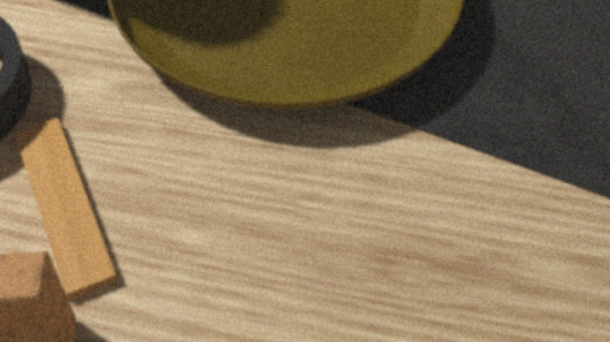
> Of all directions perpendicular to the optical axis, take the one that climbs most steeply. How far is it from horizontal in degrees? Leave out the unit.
36
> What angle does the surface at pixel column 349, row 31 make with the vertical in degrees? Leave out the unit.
90
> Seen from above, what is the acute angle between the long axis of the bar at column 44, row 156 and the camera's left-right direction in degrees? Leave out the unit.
64
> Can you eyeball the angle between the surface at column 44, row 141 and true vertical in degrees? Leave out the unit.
90
